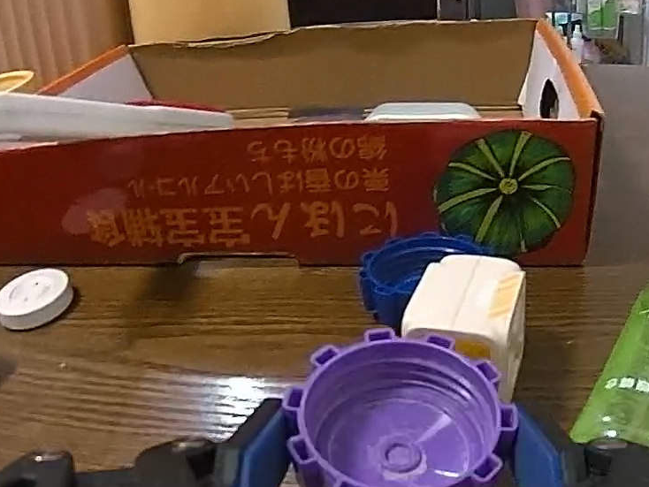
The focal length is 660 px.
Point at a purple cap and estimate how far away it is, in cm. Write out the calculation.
Pixel: (400, 432)
Opposite edges: (286, 415), (510, 449)
Size in the image = √((510 − 286)² + (449 − 415)²) = 227 px
True size ≈ 4.4 cm
Distance = focal length × true size ÷ size in the image = 660 × 4.4 ÷ 227 = 12.8 cm
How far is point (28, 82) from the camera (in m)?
0.389
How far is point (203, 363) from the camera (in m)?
0.243
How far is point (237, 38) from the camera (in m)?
0.466
